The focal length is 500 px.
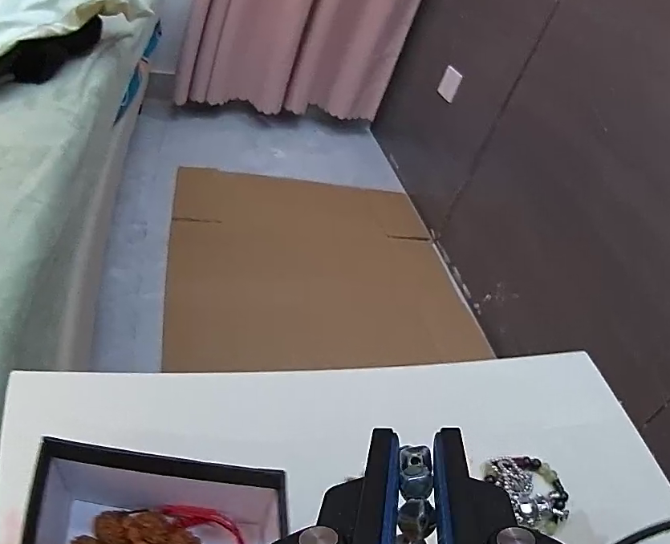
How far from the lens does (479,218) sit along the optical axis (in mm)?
1140

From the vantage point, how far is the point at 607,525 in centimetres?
26.0

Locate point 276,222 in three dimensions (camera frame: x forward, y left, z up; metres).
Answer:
(1.206, 0.145, 0.121)

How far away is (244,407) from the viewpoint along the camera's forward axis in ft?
0.904

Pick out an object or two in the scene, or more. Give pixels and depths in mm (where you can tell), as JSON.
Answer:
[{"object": "dark grey bead bracelet", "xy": [413, 509]}, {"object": "open black box", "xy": [44, 505], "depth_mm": 157}, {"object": "white table", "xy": [289, 408], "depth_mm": 283}]

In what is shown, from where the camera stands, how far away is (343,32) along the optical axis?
1460 mm

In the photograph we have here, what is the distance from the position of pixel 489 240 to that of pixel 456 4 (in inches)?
29.85

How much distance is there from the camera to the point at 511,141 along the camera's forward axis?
1038 mm

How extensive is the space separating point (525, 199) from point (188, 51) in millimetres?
1071

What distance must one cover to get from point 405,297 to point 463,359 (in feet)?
0.650

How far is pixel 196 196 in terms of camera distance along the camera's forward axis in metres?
1.200

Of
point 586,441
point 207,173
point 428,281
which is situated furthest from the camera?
point 207,173

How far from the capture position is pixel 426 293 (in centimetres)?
114.2

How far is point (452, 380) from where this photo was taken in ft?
1.095

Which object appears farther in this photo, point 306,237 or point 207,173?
point 207,173

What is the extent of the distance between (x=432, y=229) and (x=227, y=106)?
0.866 meters

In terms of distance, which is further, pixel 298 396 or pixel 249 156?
pixel 249 156

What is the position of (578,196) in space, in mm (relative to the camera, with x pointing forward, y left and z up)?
(841, -451, 149)
